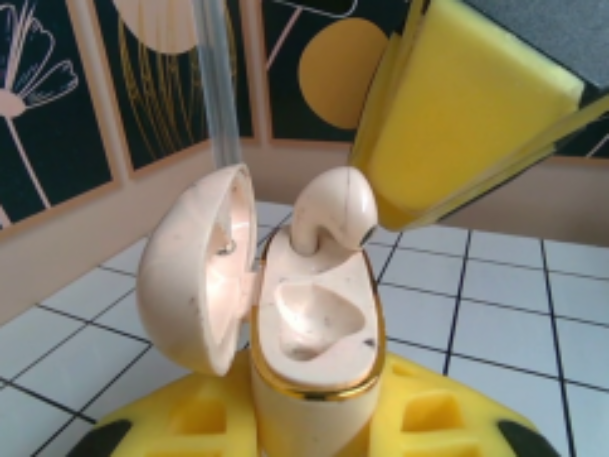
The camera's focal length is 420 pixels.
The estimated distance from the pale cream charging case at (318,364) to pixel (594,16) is 0.081 m.
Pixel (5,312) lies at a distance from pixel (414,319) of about 0.489 m.
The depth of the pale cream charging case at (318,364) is 0.060 m.
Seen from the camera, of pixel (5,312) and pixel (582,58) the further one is pixel (5,312).
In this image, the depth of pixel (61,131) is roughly 0.533 m.
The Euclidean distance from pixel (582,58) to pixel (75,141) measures 0.606 m.
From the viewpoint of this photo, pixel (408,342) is 0.439 m away.
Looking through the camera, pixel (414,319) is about 0.471 m away.
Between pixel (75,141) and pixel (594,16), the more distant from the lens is pixel (75,141).
